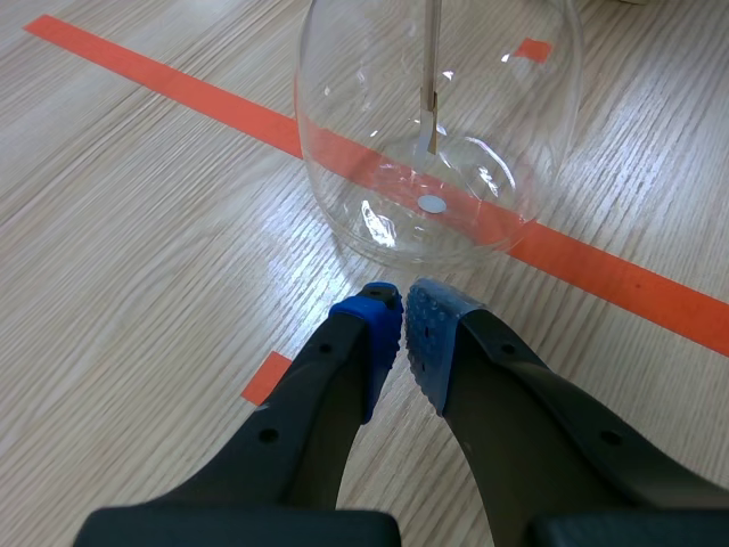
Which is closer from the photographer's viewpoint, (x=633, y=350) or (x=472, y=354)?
(x=472, y=354)

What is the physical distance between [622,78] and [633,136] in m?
0.040

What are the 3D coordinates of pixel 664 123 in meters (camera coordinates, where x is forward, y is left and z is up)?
(0.199, -0.133, 0.072)

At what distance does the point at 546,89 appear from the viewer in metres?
0.219

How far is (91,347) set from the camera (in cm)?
17.8

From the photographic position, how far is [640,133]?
7.79 inches

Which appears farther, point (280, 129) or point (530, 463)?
point (280, 129)

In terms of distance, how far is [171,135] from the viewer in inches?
9.25

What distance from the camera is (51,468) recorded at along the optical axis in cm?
15.6

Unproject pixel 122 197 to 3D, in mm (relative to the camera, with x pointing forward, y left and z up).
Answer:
(217, 120, 42)

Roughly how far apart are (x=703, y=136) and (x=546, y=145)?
6.6 centimetres

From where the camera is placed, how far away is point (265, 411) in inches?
2.87

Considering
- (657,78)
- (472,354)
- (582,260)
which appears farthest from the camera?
(657,78)

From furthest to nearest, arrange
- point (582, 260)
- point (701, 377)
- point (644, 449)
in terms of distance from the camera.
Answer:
point (582, 260) → point (701, 377) → point (644, 449)

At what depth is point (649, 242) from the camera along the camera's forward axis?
0.171 meters

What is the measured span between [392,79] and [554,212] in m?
0.113

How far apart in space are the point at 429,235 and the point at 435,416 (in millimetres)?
73

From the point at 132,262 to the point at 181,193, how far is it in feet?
0.133

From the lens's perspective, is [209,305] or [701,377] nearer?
[701,377]

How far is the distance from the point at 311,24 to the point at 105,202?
15.9cm

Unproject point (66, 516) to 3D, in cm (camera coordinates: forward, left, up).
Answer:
(14.8, 10.1, -7.8)

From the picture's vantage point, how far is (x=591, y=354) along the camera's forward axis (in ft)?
0.501

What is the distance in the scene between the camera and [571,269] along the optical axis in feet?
0.556
